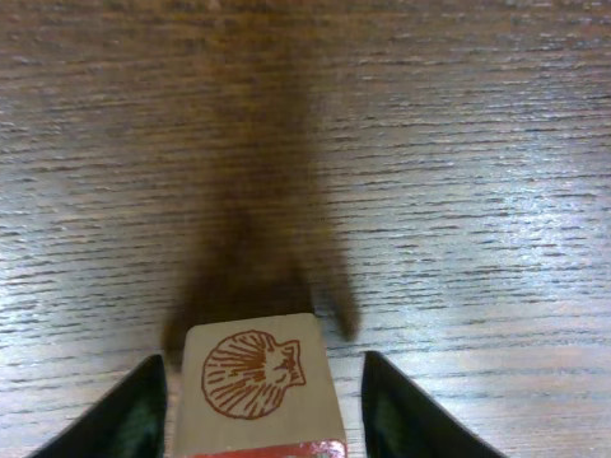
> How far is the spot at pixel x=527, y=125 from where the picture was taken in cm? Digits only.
7.9
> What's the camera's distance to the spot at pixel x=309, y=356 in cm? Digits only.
8.2
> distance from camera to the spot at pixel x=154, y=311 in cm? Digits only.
8.9
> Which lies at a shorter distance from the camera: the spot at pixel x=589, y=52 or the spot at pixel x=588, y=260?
spot at pixel x=589, y=52
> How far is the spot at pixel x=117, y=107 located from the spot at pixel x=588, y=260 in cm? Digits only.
10.3
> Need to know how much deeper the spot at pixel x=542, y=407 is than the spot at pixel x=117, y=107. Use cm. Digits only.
5.9
